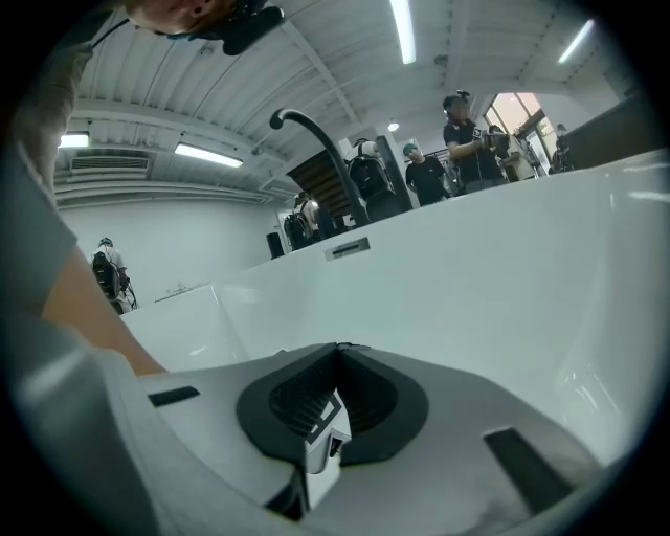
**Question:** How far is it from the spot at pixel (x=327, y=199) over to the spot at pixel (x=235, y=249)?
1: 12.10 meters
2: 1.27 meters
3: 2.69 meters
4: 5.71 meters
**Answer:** 3

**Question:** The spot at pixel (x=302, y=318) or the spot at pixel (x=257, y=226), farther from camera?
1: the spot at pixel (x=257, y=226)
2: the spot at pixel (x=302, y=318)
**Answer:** 1

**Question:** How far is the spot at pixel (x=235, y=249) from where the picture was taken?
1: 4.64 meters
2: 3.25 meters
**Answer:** 2

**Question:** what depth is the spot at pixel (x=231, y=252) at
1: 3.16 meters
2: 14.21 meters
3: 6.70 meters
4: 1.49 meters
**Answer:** 1

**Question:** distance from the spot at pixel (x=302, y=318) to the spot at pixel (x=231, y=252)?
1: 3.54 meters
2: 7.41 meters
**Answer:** 1

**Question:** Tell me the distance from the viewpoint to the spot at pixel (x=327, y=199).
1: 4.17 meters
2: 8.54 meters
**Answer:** 1

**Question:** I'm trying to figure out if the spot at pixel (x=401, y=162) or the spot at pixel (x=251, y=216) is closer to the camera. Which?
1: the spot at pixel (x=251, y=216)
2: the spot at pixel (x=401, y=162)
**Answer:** 2

